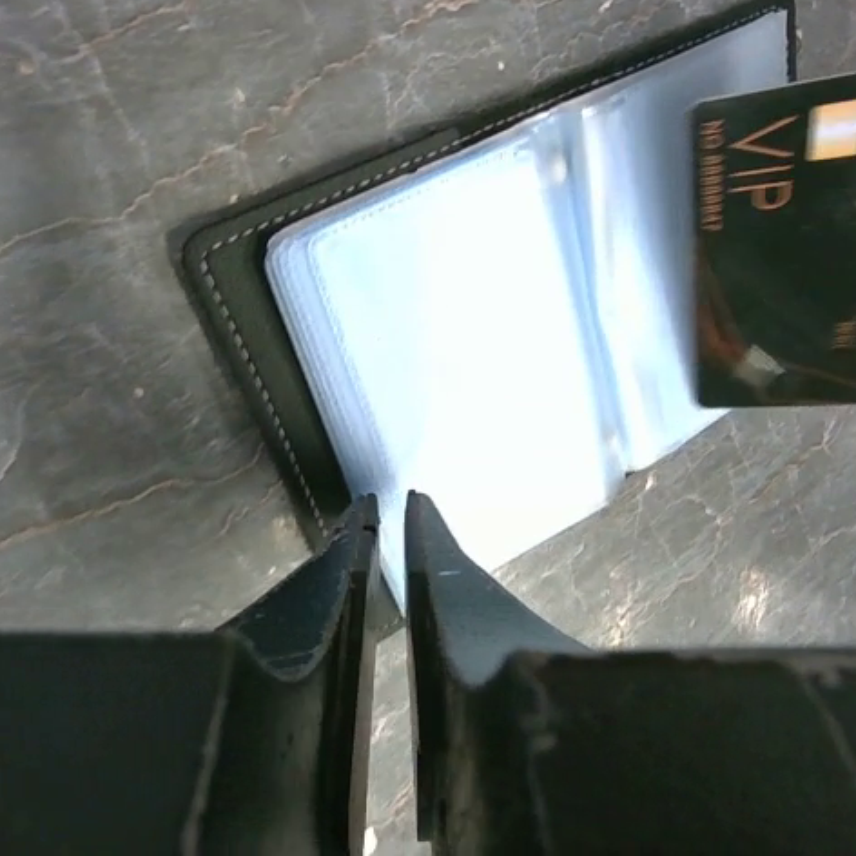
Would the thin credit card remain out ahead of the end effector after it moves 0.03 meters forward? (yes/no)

yes

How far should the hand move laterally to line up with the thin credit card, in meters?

That's 0.089 meters to the right.

